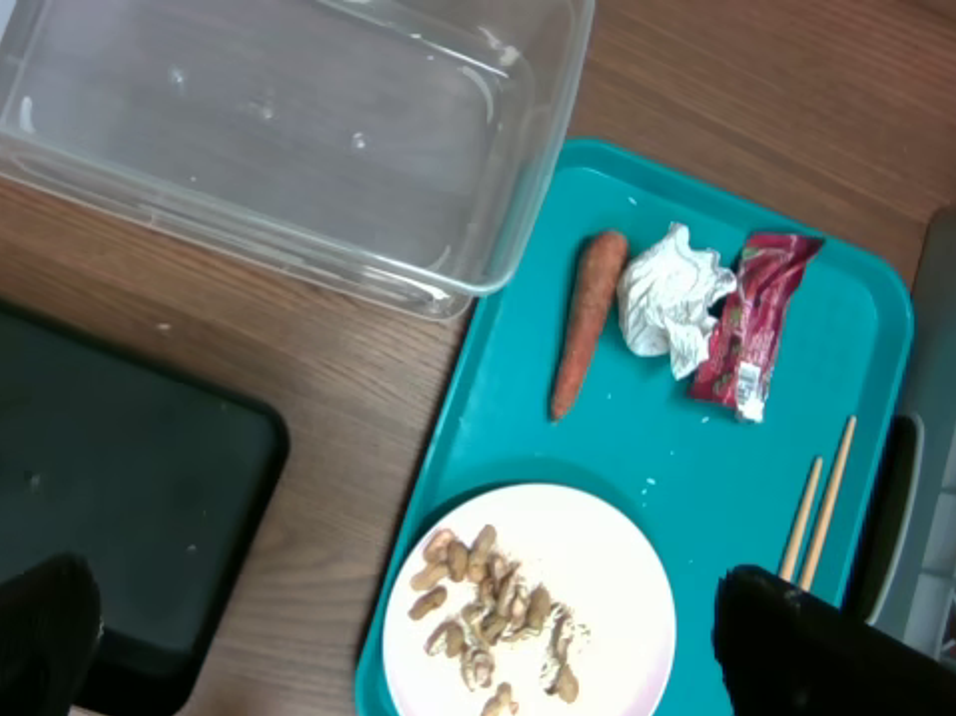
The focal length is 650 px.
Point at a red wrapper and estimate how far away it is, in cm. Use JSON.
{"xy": [733, 377], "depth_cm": 42.1}
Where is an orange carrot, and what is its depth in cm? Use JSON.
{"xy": [603, 256], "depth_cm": 40.9}
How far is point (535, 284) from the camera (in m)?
0.43
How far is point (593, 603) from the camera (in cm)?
41.7
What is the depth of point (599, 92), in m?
0.45
